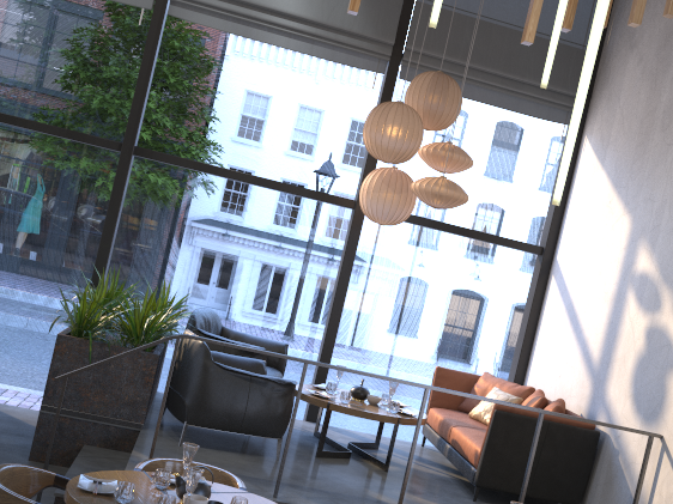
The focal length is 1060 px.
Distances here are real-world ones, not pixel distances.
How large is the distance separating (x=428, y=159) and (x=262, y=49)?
60.6ft

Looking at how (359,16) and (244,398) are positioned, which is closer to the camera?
(244,398)

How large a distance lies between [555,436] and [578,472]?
0.34 m

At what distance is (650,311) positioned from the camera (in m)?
7.32

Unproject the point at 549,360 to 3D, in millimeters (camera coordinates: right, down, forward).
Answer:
(1877, 962, 9231)

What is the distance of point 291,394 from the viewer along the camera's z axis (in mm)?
7525

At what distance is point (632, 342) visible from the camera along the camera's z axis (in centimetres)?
750

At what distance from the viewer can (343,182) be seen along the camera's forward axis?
1056 inches

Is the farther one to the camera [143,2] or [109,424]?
[143,2]

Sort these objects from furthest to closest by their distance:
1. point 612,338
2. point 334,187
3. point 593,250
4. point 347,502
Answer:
point 334,187 → point 593,250 → point 612,338 → point 347,502

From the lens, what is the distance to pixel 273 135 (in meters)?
26.6

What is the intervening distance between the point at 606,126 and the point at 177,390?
14.4 ft

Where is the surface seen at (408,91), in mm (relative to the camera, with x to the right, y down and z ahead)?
(587, -1287, 8572)

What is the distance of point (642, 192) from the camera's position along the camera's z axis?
8.00 meters

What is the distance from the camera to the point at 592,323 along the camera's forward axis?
840cm

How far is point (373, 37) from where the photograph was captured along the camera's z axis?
9.53m

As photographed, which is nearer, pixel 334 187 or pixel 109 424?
pixel 109 424

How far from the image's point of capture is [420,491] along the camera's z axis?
24.7 feet

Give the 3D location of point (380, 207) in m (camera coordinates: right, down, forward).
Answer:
(0.35, -0.35, 8.53)

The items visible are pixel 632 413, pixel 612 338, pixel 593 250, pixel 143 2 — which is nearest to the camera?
pixel 632 413

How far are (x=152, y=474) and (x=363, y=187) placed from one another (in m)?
3.77

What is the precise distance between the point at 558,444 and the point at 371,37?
4.06 m

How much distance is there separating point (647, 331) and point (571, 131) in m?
2.93
